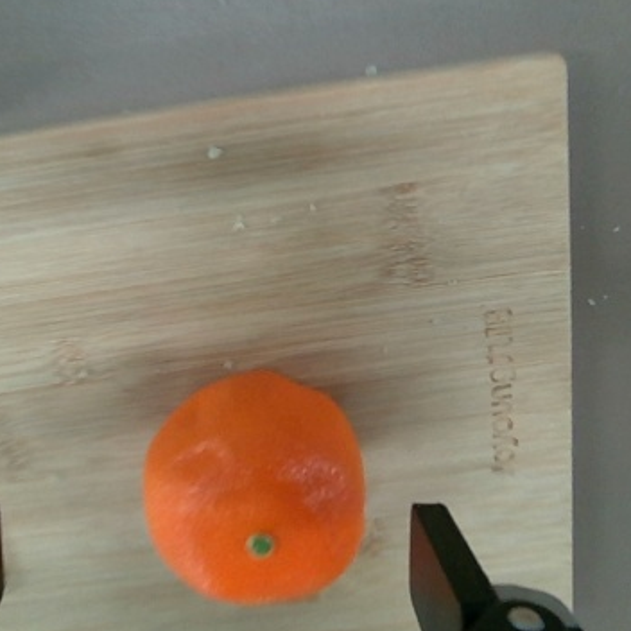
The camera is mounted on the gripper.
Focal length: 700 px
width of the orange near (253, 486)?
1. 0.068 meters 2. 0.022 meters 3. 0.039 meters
1
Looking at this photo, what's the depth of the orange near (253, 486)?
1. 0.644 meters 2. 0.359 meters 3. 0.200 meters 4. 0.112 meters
3
